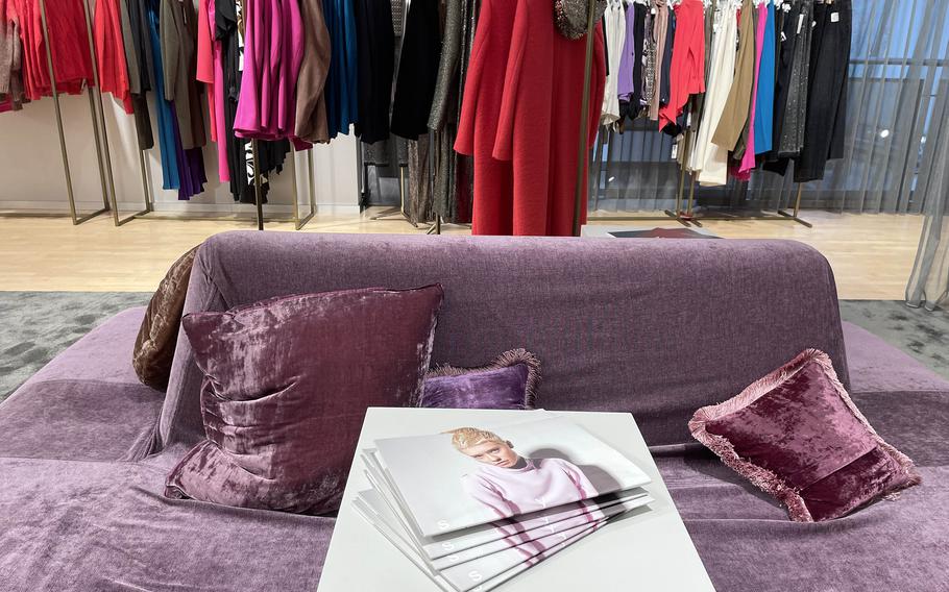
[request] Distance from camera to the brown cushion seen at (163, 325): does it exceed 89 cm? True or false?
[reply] true
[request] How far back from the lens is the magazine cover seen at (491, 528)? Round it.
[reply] about 114 cm
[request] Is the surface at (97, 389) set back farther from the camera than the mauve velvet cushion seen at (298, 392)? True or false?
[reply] true
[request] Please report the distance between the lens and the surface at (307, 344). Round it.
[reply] about 164 cm
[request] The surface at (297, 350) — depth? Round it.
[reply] about 164 cm
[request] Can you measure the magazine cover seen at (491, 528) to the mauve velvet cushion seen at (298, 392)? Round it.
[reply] about 60 cm
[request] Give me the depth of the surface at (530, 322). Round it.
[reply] about 185 cm
